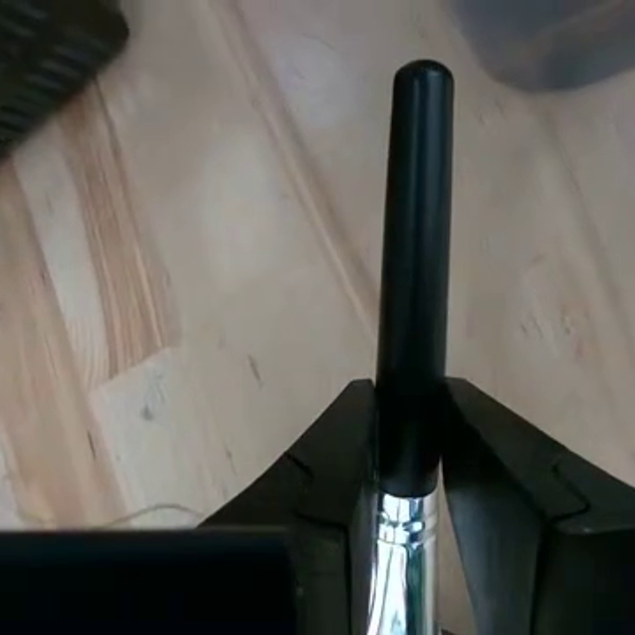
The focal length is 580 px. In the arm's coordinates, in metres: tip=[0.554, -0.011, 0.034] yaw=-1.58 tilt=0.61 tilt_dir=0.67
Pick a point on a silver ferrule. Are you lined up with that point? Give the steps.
Silver ferrule: at (404, 558)
Spot straight below the gripper: (421, 415)
Gap right in the image ≈ -0.002 m
Gap up in the image ≈ -0.026 m
Image right, in the arm's axes = (cos(yaw), sin(yaw)) = (cos(-1.58), sin(-1.58)) = (-0.009, -1.000)
Image up, in the arm's axes = (-sin(yaw), cos(yaw)) = (1.000, -0.009)
Move = gap right * image right + gap up * image up = -0.002 * (-0.009, -1.000) + (-0.026) * (1.000, -0.009) = (-0.026, 0.002) m
New position = tip + move = (0.554, -0.011) + (-0.026, 0.002) = (0.528, -0.009) m
Distance to move = sqrt((-0.026)^2 + 0.002^2) = 0.026 m
Lined up (within 0.02 m)? 0.026 >= 0.02, so no
